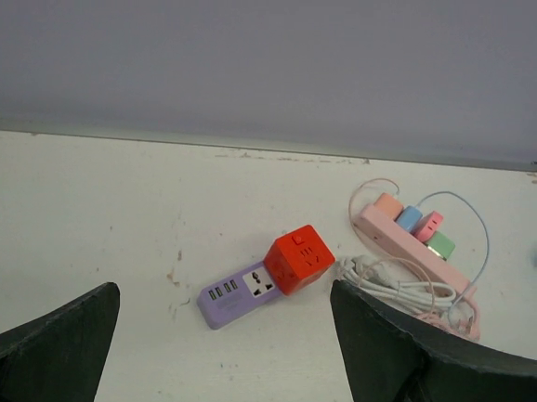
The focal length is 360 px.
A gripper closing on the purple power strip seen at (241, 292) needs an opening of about 5 cm.
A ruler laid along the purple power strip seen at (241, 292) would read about 10 cm.
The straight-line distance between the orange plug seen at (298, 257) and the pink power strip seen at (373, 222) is 18 cm.
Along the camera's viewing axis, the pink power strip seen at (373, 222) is 55 cm out.
